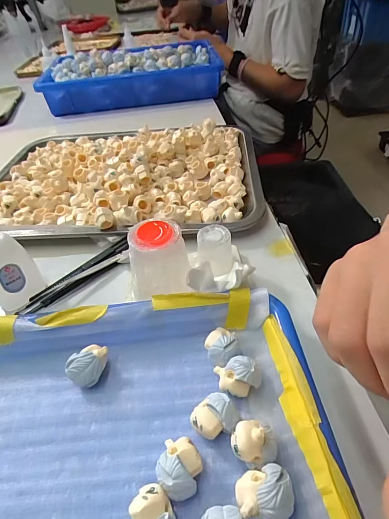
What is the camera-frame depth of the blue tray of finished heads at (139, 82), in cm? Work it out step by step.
Opposite edges: (33, 89), (223, 66)
Actual size across the view ~ 41.1 cm
Size in pixels = sqrt((223 - 33)**2 + (89 - 66)**2) = 191 px
Focal length ~ 320 px
Depth = focal length * actual size / size in pixels = 320 * 41.1 / 191 = 68.9 cm
